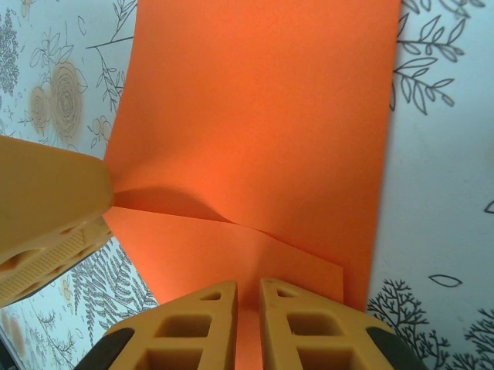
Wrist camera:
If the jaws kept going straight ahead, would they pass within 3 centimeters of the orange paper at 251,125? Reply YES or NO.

NO

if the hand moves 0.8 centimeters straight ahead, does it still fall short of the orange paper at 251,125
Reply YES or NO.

YES

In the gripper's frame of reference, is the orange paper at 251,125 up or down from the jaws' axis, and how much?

up by 4.8 centimeters

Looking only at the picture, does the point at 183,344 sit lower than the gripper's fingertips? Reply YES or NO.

YES

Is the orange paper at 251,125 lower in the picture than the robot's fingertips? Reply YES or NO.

NO

